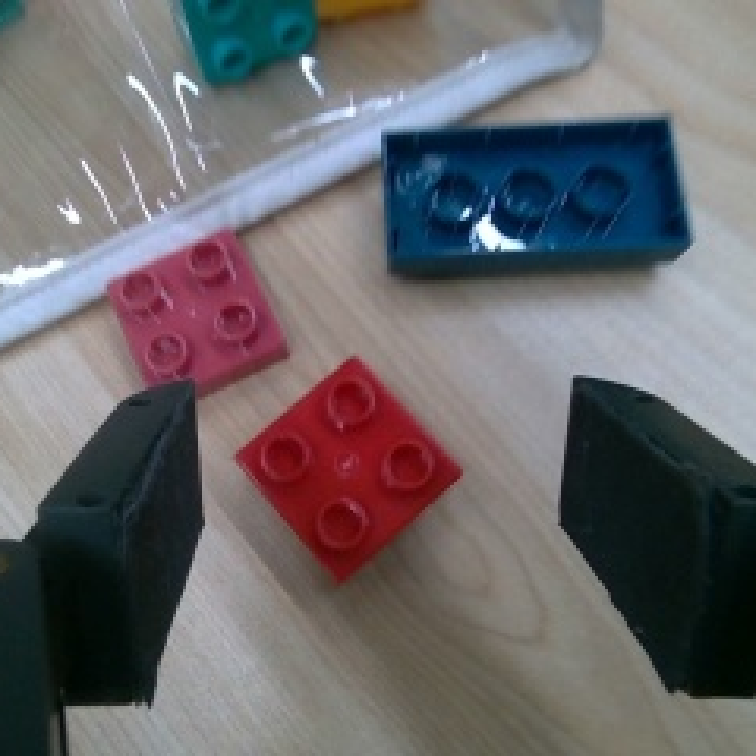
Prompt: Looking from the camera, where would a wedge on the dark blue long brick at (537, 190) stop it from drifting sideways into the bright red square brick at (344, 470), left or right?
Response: left

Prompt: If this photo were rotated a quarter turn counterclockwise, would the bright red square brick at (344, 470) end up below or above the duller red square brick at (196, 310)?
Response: above

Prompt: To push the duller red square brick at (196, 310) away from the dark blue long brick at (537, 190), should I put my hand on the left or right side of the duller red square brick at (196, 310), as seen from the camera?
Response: right

